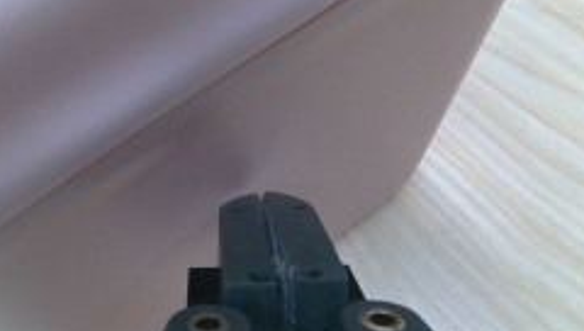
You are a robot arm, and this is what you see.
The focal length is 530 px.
Depth estimate for the point at 198,281, please. Reply in plain English.
8.5cm or so.
Depth estimate for the point at 375,195, please. Reply in plain English.
19.2cm or so.
Depth estimate for the point at 536,210, please. Reply in plain English.
20.6cm or so.
